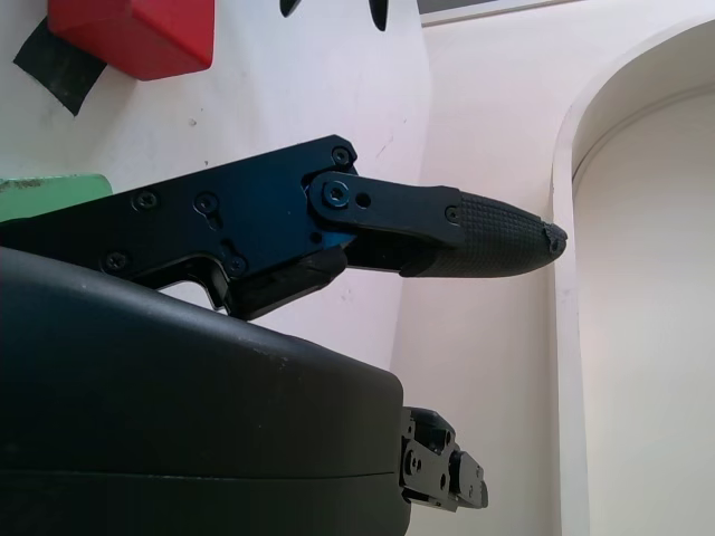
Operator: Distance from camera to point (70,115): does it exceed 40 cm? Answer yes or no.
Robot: no
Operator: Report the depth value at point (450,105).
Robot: 92.8 cm
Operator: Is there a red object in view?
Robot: Yes, there is.
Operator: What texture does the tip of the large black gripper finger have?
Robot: It has a fine grid of small raised bumps.
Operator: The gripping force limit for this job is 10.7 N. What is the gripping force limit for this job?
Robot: The gripping force limit is 10.7 N.
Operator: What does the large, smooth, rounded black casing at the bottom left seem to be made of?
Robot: It seems to be made of plastic.
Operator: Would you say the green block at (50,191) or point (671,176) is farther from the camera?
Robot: point (671,176)
